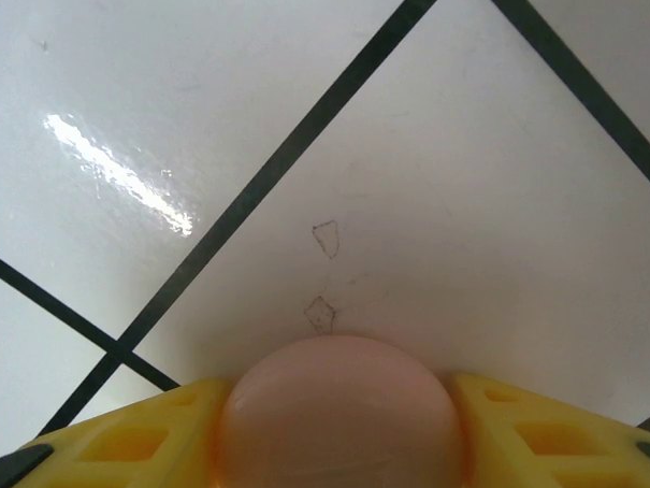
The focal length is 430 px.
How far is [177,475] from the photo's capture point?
0.061 meters

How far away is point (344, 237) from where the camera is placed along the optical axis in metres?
0.080

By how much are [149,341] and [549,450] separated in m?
0.079

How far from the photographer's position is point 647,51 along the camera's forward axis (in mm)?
68

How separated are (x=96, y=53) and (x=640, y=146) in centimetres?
9.5

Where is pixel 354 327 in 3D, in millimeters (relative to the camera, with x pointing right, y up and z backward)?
(6, -17, -87)

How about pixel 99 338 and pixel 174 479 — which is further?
pixel 99 338

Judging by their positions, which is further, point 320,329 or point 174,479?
point 320,329

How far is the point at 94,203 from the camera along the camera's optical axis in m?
0.080

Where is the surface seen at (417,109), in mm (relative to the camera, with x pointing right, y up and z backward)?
(16, 23, -72)

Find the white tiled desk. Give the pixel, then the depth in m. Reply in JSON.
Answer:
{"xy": [437, 163], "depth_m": 0.075}

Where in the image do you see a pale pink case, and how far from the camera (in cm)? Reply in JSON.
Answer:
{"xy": [341, 395], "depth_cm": 7.1}

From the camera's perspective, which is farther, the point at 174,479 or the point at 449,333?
the point at 449,333

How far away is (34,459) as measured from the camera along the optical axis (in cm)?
6.1

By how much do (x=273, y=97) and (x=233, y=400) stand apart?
5.4 cm

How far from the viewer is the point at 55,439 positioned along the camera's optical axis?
0.067 metres

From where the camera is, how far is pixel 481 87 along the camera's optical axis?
7.1 cm

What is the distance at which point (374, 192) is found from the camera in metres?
0.077

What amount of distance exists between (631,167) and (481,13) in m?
0.038
